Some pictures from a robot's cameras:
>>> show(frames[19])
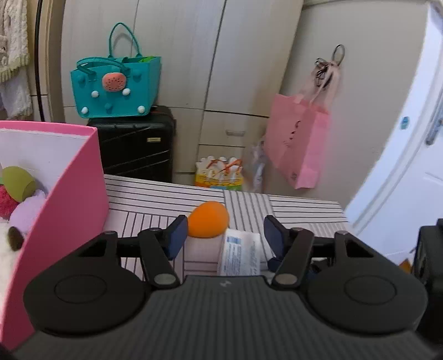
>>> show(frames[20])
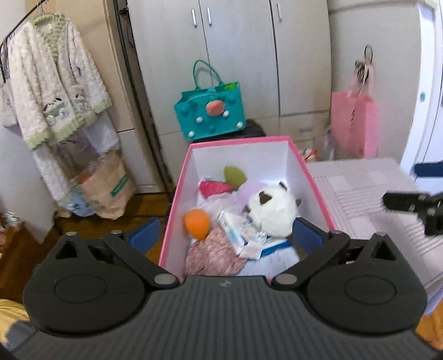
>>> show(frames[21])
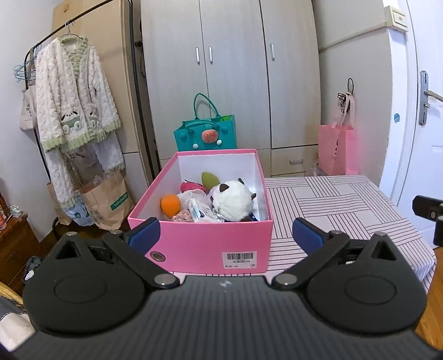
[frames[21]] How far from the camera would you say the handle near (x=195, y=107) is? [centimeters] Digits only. 114.8
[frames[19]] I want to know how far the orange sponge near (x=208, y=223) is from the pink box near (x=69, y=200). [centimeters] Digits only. 14.3
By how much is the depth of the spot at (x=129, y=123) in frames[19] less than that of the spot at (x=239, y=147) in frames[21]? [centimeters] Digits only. 59.0
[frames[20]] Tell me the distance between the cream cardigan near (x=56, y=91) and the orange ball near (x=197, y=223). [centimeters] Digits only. 91.3
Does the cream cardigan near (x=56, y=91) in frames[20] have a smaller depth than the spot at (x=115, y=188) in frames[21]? Yes
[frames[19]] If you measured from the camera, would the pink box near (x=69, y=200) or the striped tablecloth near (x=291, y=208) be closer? pink box
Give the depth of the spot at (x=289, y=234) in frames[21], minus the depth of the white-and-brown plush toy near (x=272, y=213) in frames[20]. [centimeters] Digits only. 7.9
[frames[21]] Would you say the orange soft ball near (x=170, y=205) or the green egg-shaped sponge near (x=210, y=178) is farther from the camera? green egg-shaped sponge
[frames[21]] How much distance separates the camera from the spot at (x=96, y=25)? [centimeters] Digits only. 91.5
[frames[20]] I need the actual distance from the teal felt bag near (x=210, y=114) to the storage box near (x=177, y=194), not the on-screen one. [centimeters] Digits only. 63.2
